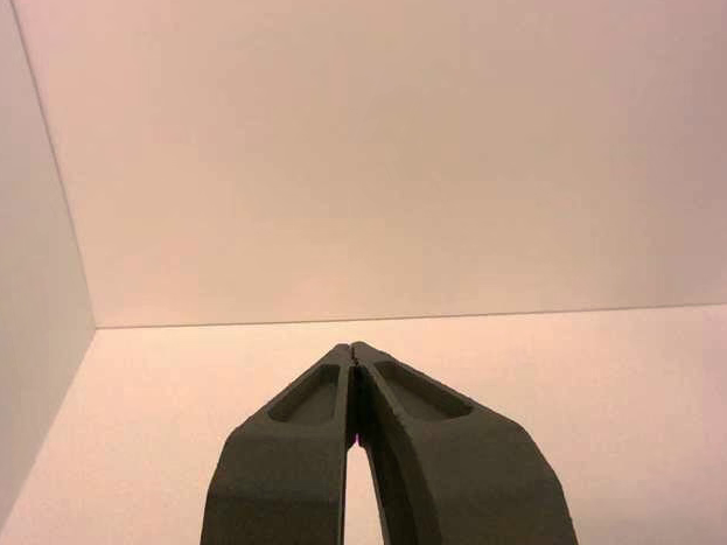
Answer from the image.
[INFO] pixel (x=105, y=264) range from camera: 65.5 centimetres.
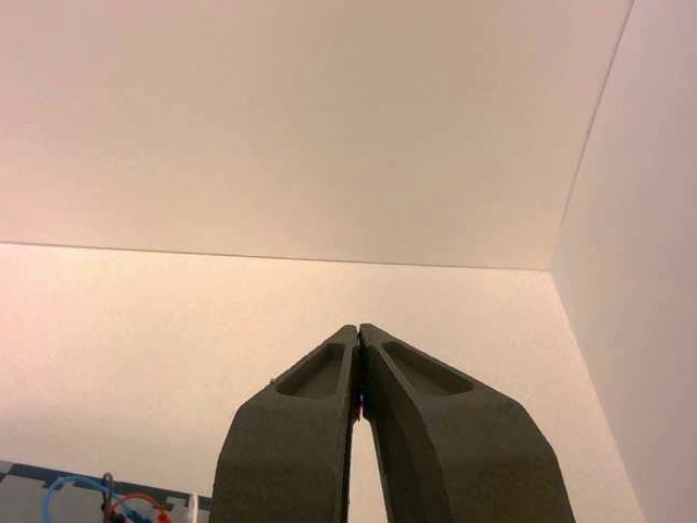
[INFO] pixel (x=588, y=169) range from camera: 60.9 centimetres.
